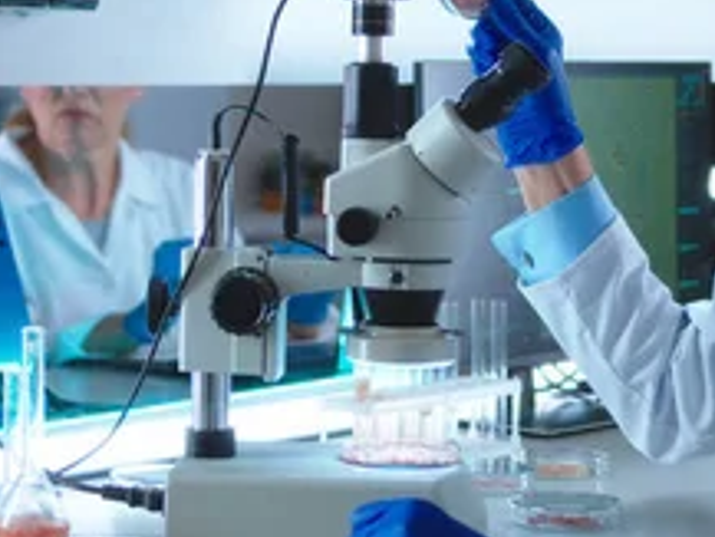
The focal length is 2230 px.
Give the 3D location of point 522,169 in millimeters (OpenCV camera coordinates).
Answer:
(165, -99, 2234)

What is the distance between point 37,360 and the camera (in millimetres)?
2025

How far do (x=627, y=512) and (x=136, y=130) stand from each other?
2.88 meters

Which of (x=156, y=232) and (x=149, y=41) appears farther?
(x=156, y=232)

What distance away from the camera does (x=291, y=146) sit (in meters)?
2.03

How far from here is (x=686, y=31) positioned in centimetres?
333

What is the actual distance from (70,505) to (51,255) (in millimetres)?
2403

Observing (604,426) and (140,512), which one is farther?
(604,426)

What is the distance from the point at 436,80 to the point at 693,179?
0.63 m

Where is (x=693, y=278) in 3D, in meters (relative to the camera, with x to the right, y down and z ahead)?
(0.46, 0.01, 3.03)

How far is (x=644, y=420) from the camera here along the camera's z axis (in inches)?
87.2

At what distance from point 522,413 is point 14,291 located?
62cm

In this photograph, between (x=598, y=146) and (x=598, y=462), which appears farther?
(x=598, y=146)

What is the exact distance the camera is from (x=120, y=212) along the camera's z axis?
4.65 meters

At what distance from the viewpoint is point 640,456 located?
2504 mm

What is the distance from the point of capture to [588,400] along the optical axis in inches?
107

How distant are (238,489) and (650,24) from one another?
5.02ft

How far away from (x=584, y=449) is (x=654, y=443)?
292mm

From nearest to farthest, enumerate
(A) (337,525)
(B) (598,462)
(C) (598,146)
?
(A) (337,525) → (B) (598,462) → (C) (598,146)

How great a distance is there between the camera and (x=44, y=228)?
449 centimetres

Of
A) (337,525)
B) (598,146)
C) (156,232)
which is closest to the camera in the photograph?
(337,525)

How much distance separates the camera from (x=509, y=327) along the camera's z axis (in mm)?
2708

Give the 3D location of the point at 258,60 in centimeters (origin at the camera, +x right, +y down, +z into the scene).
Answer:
(-11, -24, 254)
